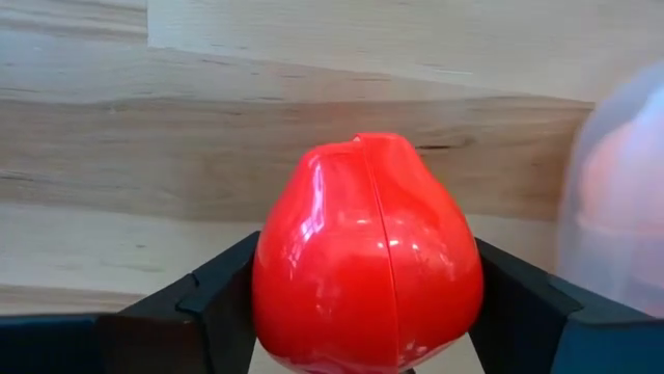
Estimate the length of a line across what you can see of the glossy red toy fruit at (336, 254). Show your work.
Actual span ≈ 5.1 cm
Edge pixels: (256, 254), (477, 254)
Span in pixels = 477 − 256 = 221 px
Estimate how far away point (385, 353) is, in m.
0.068
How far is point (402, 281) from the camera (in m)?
0.067
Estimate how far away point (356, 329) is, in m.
0.067
